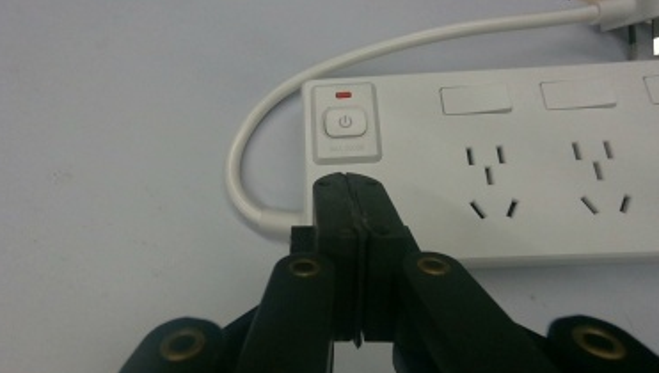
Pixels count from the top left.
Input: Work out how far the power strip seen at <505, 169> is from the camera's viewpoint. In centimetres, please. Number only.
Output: 16.2
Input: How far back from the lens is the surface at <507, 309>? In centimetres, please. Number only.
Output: 16.9
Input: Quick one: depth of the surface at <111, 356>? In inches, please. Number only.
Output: 6.5
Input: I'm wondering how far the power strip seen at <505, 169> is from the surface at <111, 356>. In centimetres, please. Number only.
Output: 18.7
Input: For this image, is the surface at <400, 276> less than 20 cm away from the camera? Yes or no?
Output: Yes
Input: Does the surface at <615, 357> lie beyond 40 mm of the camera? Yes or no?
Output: Yes
